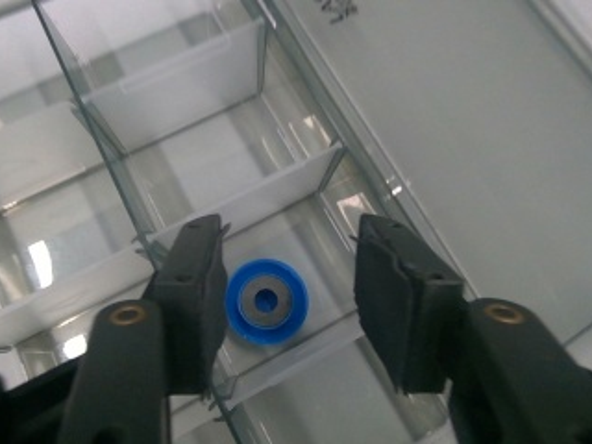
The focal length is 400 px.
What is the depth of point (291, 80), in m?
0.167
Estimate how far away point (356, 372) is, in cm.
14.1
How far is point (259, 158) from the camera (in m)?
0.161
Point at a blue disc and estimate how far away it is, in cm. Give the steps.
Location: (267, 304)
Edges: (267, 259), (267, 343)
Span in pixels = 343 - 259 = 84 px
Real span ≈ 2.8 cm
Depth = focal length * real span / span in pixels = 400 * 2.8 / 84 = 13.3 cm
